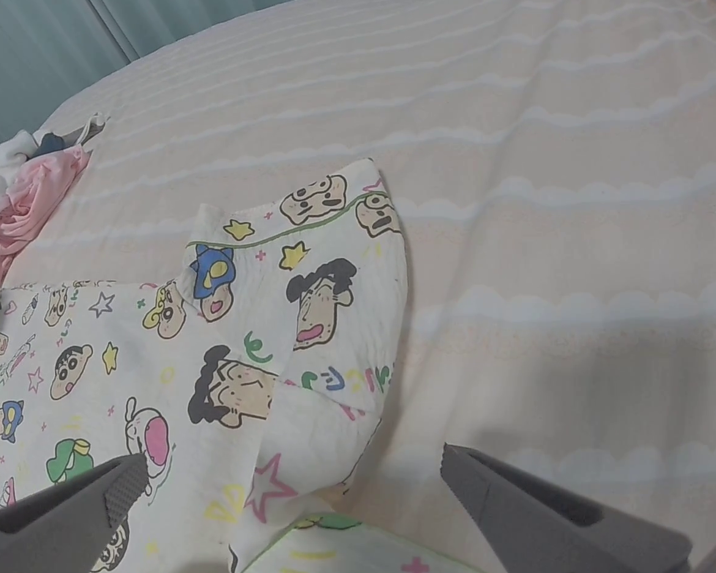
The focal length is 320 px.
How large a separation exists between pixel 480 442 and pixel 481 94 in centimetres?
27.3

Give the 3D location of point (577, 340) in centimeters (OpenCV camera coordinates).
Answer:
(11.2, 2.6, 14.8)

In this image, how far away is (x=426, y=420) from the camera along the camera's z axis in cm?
14.3

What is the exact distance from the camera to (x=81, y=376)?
0.18 meters

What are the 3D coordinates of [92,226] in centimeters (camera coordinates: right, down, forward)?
(-30.5, -7.5, 28.5)

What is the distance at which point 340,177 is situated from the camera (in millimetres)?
224

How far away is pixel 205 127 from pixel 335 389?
0.37 meters

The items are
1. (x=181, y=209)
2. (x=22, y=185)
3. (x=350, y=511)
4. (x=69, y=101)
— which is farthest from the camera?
(x=69, y=101)

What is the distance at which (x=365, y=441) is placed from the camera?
4.79 inches

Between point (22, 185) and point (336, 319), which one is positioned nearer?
point (336, 319)

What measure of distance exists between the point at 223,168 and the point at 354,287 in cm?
20.7

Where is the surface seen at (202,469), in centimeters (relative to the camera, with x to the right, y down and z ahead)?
(-7.5, 9.3, 13.2)

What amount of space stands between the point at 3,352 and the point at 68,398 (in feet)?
0.57

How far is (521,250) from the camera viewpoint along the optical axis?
177 millimetres

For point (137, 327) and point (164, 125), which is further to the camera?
point (164, 125)

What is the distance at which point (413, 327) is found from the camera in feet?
0.56

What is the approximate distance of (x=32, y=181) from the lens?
31.0 centimetres

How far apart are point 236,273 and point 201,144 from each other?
0.22m

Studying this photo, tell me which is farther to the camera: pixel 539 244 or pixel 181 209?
pixel 181 209

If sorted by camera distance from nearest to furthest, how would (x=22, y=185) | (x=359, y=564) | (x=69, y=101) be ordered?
(x=359, y=564), (x=22, y=185), (x=69, y=101)

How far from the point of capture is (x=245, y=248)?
208 mm

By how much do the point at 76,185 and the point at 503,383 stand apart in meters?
0.58

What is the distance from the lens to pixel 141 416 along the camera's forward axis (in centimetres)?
15.6
